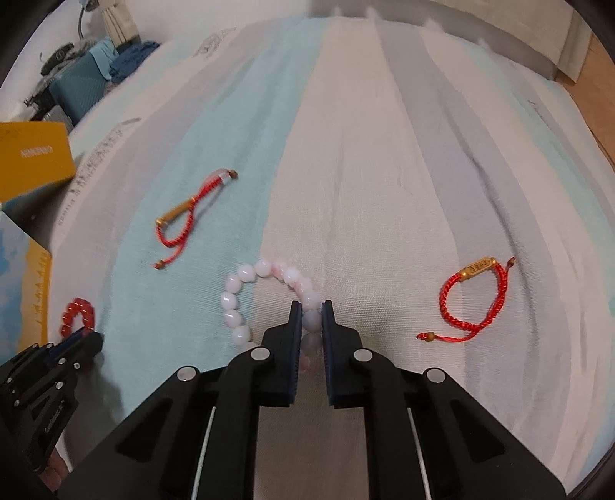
### In this picture, how far from the camera is the surface at x=200, y=168?
215 millimetres.

### How far does the camera sit from the surface at x=349, y=133?
234 millimetres.

### What's the distance between the surface at x=112, y=277 and the surface at x=391, y=349?
240 millimetres.

### Check whether the distance from the camera to the surface at x=201, y=341 exceeds 300 millimetres. (Y/N)
N.

